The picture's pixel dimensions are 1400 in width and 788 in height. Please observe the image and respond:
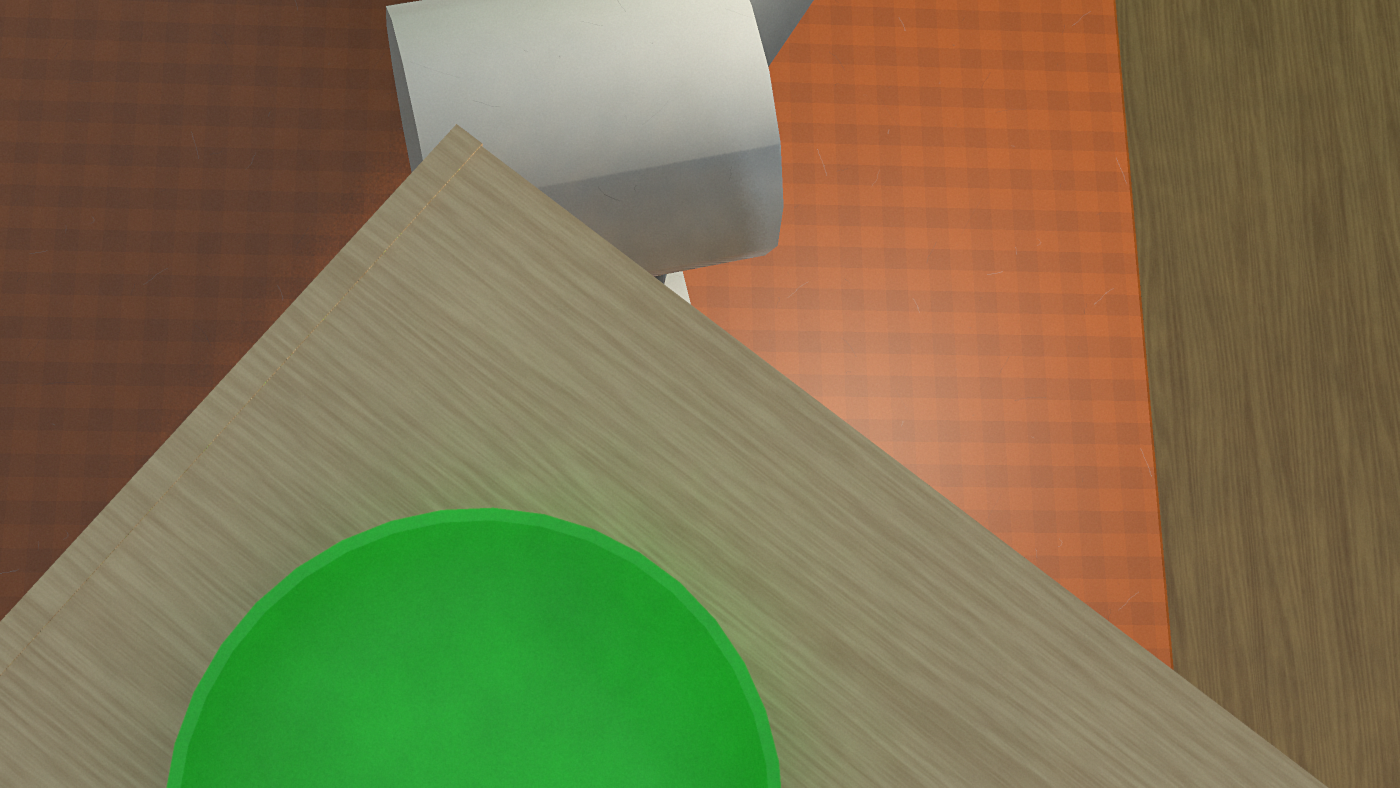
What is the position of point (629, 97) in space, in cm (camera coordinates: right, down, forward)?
(-2.2, -9.4, 62.2)

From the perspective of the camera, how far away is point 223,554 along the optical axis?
46.7 centimetres

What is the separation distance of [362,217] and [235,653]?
62.9 centimetres

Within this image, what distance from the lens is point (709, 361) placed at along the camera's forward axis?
494 millimetres

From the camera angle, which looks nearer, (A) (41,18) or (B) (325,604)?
(B) (325,604)

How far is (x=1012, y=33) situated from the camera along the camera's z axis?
1.115m

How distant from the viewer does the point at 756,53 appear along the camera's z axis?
0.631m

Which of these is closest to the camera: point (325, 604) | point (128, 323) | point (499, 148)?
point (325, 604)

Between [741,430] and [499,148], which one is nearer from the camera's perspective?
[741,430]

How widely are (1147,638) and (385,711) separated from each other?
0.641m

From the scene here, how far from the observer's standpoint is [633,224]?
63.7cm

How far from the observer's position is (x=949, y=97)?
1099mm

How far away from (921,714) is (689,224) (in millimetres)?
223

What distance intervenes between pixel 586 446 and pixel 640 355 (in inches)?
1.08

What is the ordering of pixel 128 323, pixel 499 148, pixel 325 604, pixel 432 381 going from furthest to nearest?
pixel 128 323
pixel 499 148
pixel 432 381
pixel 325 604

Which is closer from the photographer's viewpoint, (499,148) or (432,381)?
(432,381)

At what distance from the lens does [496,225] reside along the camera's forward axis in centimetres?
49.9

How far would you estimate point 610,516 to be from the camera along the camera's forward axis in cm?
48.0

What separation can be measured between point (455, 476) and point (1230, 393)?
1647mm

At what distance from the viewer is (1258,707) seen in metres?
1.915

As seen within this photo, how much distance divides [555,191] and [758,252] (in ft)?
0.285

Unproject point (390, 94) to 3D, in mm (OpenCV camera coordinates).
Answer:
(-168, -163, 1065)

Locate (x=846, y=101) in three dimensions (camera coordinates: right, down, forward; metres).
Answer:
(0.082, -0.163, 1.091)
